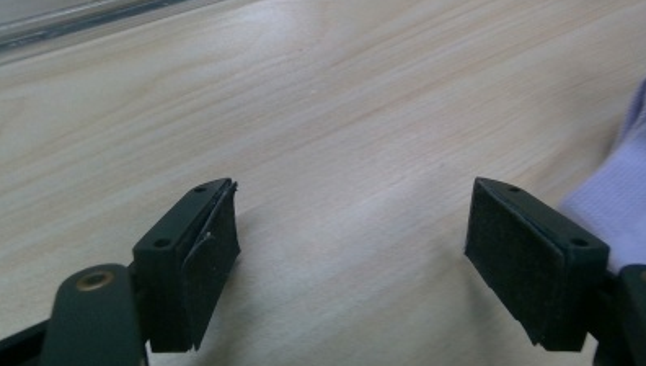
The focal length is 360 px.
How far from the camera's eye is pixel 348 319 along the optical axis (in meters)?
0.10

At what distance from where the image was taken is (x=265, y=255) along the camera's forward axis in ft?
0.36

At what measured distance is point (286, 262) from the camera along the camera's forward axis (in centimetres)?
10.9

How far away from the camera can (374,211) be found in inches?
4.68

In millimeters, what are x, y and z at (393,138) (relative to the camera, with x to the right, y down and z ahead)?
(26, -17, 132)

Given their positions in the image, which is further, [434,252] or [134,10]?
[134,10]

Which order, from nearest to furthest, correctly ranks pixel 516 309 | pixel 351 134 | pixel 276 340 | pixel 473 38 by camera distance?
1. pixel 516 309
2. pixel 276 340
3. pixel 351 134
4. pixel 473 38

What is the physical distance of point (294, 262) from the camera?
11.0cm

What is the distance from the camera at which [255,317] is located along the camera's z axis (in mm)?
102

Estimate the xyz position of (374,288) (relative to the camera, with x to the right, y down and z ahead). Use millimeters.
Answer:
(16, 32, 108)

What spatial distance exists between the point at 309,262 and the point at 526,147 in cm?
9.4

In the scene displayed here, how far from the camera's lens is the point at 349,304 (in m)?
0.10

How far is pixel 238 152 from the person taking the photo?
0.12 metres

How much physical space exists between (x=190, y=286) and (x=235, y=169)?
61 millimetres

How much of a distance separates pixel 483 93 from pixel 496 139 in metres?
0.02

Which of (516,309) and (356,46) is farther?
(356,46)

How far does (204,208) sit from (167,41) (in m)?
0.10

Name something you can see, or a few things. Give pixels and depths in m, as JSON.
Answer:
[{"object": "sock", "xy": [625, 195], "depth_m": 0.107}]
